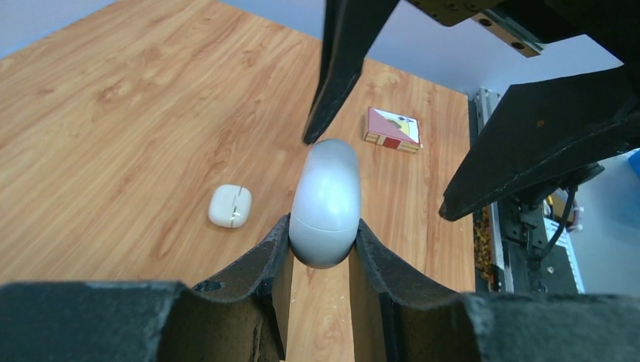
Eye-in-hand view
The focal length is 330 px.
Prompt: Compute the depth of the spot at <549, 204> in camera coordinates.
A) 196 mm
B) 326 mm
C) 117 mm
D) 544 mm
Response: D)

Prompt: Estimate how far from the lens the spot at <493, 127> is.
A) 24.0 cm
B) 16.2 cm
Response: B)

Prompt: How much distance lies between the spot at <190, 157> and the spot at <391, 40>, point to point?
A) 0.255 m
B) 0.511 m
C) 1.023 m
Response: B)

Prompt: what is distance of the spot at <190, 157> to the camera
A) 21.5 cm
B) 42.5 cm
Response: B)

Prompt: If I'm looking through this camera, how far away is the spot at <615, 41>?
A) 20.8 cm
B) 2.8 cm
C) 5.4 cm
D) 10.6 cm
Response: D)

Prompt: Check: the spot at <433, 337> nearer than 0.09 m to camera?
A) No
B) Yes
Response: B)

